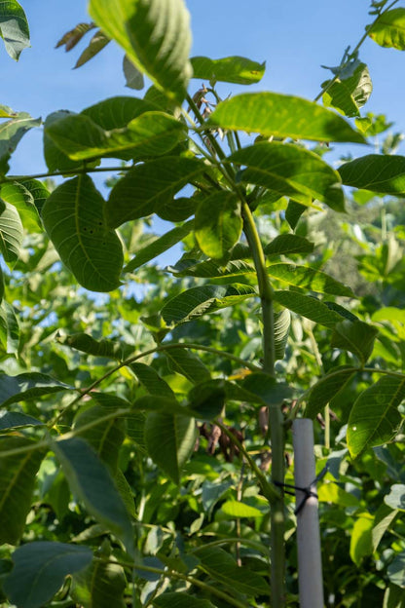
1. How long is the green leaf at column 280, row 118 in reality?
(A) 14cm
(B) 31cm
(C) 6cm
(D) 3cm
(A)
2. Range to the green leaf at column 280, row 118?
(A) 42cm
(B) 91cm
(B)
